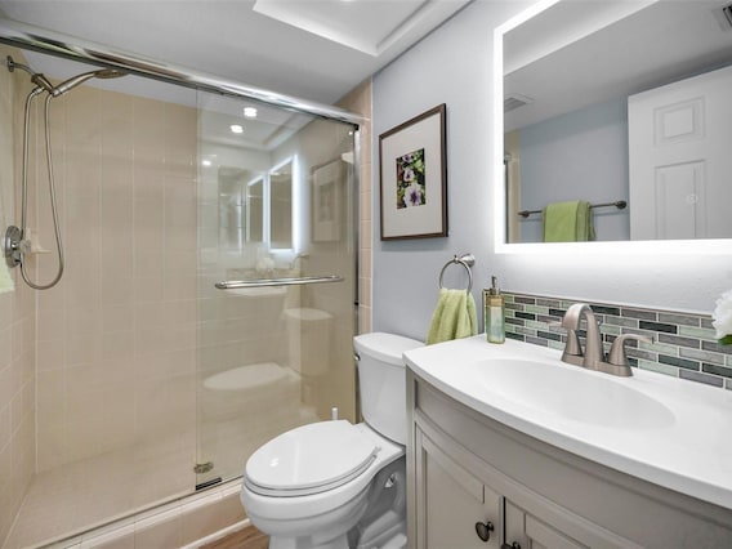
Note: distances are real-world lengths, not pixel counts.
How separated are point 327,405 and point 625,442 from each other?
5.42 feet

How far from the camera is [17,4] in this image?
4.13 feet

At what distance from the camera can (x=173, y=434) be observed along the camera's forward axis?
82.7 inches

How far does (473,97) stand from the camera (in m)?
1.33

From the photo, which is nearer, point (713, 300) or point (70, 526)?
point (713, 300)

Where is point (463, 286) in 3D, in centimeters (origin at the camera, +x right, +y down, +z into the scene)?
(40, 5, 139)

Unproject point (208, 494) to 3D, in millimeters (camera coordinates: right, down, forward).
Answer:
(-740, 1029, 1574)

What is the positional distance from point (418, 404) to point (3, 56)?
2086 millimetres

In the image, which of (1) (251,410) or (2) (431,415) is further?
(1) (251,410)

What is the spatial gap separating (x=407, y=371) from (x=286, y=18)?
1482 millimetres

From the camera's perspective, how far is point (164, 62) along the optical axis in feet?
4.58

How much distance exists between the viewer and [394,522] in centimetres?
141

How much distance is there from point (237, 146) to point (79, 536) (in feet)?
5.92

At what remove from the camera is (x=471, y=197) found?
1.36 metres

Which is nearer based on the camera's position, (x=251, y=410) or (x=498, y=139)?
(x=498, y=139)

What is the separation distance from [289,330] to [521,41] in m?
1.64

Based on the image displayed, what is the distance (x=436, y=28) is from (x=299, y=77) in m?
0.78

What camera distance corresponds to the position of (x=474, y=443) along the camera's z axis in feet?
2.48

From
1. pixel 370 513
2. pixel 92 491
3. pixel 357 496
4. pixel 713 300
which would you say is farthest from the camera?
pixel 92 491

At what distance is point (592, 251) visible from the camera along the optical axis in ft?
3.33

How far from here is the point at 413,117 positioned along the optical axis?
160 cm

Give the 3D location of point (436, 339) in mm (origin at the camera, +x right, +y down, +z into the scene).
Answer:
(271, 252, 1314)

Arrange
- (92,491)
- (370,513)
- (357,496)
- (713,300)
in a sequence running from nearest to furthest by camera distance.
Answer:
(713,300), (357,496), (370,513), (92,491)
